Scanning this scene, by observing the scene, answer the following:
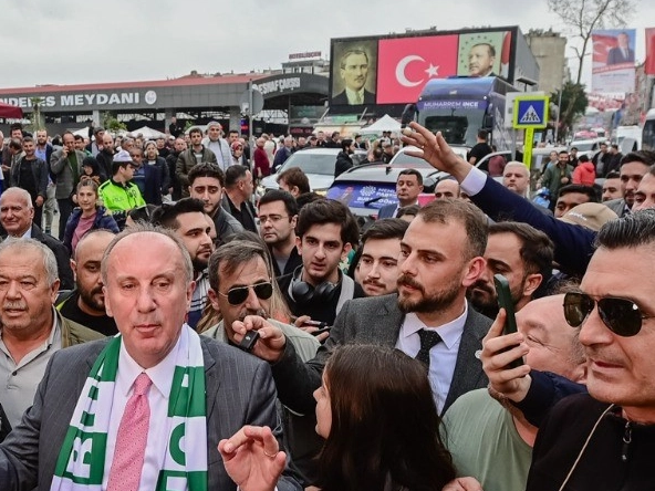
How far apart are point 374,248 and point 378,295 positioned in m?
0.47

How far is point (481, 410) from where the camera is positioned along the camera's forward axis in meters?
2.61

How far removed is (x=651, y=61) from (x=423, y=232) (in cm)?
3166

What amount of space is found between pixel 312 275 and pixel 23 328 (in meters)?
2.01

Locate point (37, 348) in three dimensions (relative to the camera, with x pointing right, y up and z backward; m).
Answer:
(-1.36, -0.49, -3.45)

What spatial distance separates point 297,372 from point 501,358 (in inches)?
36.5

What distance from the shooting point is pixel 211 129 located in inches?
766

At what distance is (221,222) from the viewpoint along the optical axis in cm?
723

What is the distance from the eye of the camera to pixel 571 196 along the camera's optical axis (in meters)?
8.30

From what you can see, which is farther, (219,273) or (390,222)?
(390,222)

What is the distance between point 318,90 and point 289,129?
1594 cm

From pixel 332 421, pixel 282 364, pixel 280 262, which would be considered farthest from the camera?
pixel 280 262

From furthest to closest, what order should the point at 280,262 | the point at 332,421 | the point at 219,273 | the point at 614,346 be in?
the point at 280,262, the point at 219,273, the point at 332,421, the point at 614,346

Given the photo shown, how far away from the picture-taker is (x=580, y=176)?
11.4 meters

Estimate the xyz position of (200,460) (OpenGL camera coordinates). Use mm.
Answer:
(-398, -675, -2316)

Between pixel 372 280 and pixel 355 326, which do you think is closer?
pixel 355 326

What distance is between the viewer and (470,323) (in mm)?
3409

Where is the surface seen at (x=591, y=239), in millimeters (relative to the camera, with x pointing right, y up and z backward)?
(1406, 11, -4353)

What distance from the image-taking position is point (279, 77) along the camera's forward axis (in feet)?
190

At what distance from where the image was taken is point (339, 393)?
2.26 metres

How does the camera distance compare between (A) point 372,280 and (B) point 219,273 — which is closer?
(B) point 219,273

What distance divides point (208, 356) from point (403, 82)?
133 feet

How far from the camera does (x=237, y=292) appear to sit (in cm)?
351
